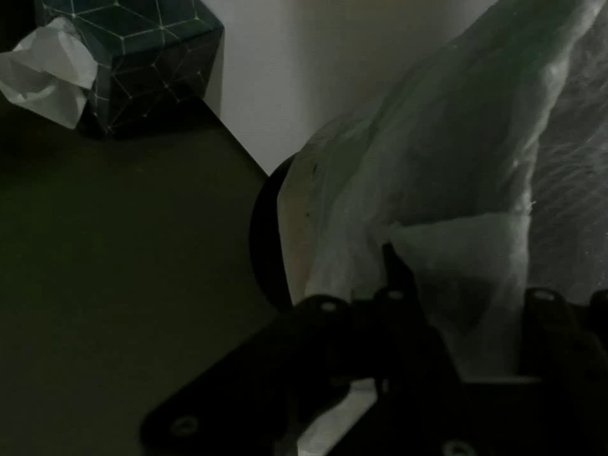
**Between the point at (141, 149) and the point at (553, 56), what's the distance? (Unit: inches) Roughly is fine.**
19 inches

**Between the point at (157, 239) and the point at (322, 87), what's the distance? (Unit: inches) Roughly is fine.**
9 inches

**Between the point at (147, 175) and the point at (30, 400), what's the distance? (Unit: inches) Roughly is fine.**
10 inches

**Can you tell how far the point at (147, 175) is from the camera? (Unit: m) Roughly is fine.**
0.53 meters

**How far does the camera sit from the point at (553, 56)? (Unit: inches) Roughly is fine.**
5 inches

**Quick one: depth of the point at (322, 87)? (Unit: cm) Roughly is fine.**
46 centimeters

